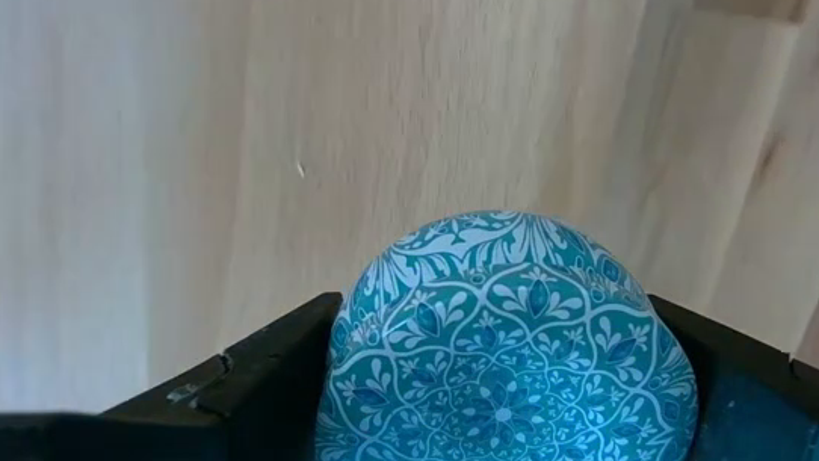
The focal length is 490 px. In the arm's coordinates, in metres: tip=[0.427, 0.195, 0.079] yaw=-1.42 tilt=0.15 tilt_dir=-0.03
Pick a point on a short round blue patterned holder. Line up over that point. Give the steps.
Short round blue patterned holder: at (505, 361)
Spot straight below the gripper: (490, 328)
Error right in the picture ≈ -0.002 m
Error up in the picture ≈ 0.008 m (as if seen from straight overhead; perspective puts the point's pixel below the landing spot)
Picture right, in the arm's axes = (cos(yaw), sin(yaw)) = (cos(-1.42), sin(-1.42)) = (0.150, -0.989)
Picture up, in the arm's axes = (-sin(yaw), cos(yaw)) = (0.989, 0.150)
Move = error right × picture right + error up × picture up = -0.002 × (0.150, -0.989) + 0.008 × (0.989, 0.150) = (0.008, 0.003) m
Target = tip + move = (0.427, 0.195) + (0.008, 0.003) = (0.435, 0.198) m
Distance to move = √(0.008² + 0.003²) = 0.009 m
Lined up before moving (within 0.02 m)? 0.009 < 0.02, so yes
